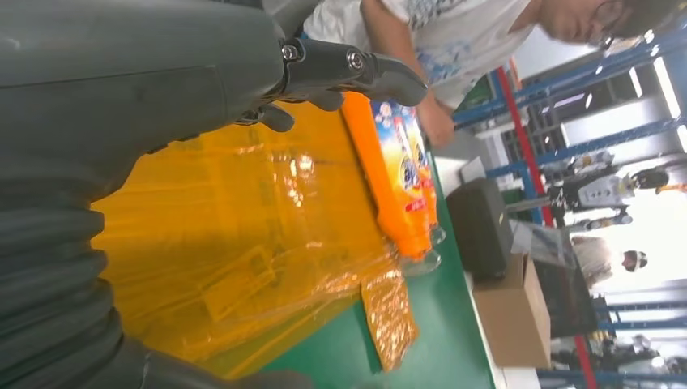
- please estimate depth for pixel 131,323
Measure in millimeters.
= 222
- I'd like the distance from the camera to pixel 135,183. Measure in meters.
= 0.243
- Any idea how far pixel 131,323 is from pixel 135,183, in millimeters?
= 94
